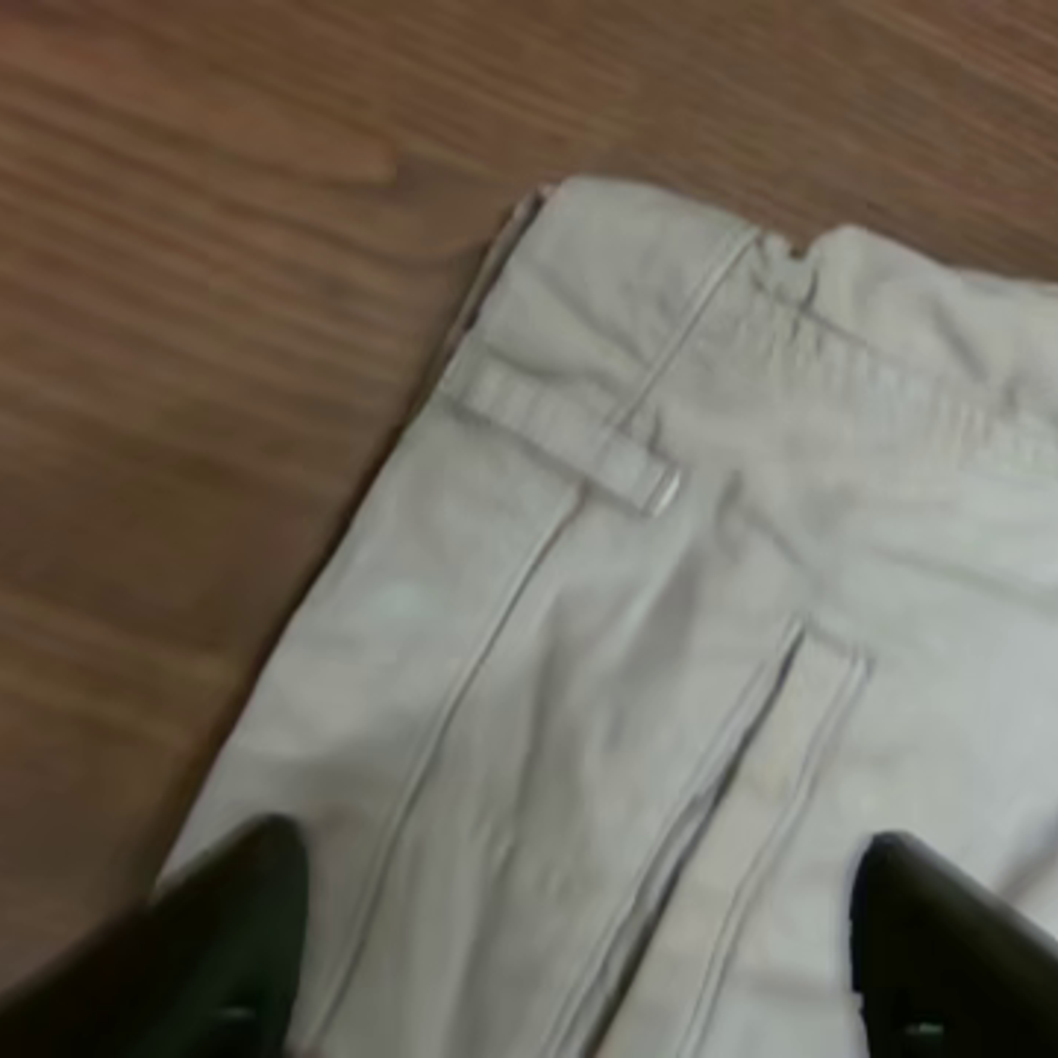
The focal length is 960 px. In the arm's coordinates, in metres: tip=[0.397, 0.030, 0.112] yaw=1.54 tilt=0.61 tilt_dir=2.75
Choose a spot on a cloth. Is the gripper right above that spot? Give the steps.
Cloth: at (868, 542)
Spot straight below the gripper: (455, 743)
Offset right in the image ≈ 0.092 m
Offset up in the image ≈ 0.045 m
Image right, in the arm's axes = (cos(yaw), sin(yaw)) = (cos(1.54), sin(1.54)) = (0.031, 1.000)
Image up, in the arm's axes = (-sin(yaw), cos(yaw)) = (-1.000, 0.031)
Move = offset right * image right + offset up * image up = 0.092 * (0.031, 1.000) + 0.045 * (-1.000, 0.031) = (-0.042, 0.093) m
Goal = tip + move = (0.397, 0.030) + (-0.042, 0.093) = (0.355, 0.123) m
Distance to move = sqrt((-0.042)^2 + 0.093^2) = 0.102 m
Lined up (within 0.02 m)? 0.102 >= 0.02, so no
